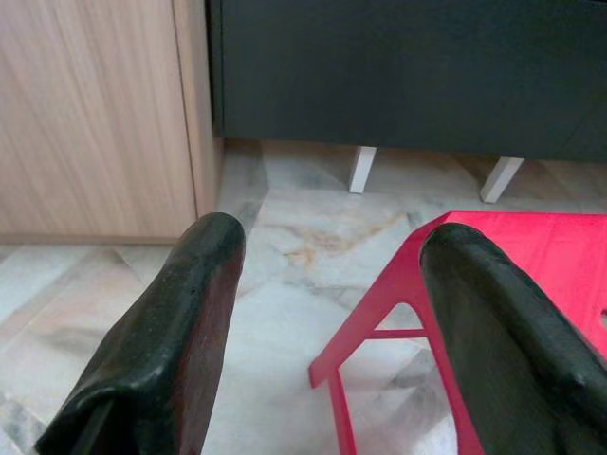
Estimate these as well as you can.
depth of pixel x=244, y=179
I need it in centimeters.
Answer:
Looks like 103.7 centimeters.
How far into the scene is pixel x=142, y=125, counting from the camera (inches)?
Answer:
It's roughly 22.2 inches from the lens.
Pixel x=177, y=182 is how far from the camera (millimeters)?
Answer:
The camera is 648 millimeters from pixel x=177, y=182.
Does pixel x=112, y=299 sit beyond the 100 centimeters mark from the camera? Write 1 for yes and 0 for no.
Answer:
0
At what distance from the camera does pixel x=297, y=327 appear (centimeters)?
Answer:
Looks like 75.7 centimeters.
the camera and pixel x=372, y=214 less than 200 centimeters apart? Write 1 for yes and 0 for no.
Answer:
1
